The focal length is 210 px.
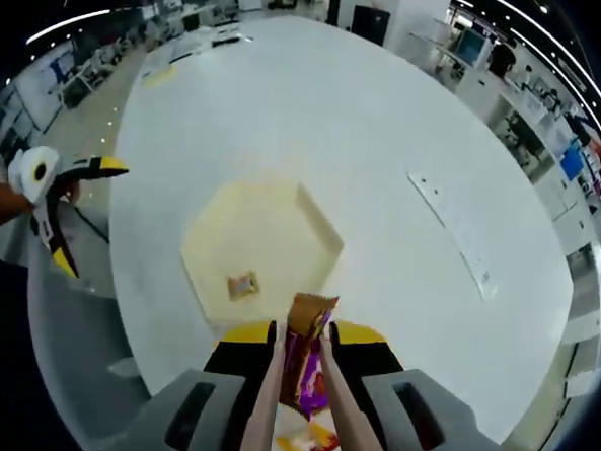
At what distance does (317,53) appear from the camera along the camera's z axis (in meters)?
0.635

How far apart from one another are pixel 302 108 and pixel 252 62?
14.57 inches

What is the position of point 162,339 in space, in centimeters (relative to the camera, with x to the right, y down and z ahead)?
(-20.4, 16.6, 23.6)

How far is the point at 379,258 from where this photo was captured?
0.305 meters

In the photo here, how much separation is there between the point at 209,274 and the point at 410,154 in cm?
44.8

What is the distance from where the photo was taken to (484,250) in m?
0.315

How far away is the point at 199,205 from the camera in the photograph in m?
0.331

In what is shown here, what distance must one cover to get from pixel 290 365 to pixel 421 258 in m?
0.284

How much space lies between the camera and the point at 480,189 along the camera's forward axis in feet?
1.257

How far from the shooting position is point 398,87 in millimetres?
548

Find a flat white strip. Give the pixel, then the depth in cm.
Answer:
[460, 242], 32.0 cm

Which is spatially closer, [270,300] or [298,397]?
[298,397]

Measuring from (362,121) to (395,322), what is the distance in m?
0.420

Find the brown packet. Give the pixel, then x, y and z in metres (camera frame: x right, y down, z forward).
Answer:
(309,313), at (0.005, 0.053, 0.122)

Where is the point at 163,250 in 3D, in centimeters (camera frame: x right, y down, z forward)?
(-22.0, 4.0, 29.4)

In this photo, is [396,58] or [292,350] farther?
[396,58]

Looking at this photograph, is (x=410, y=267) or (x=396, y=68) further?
(x=396, y=68)

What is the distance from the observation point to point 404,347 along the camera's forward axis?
24.8 cm

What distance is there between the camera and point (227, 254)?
0.957 ft
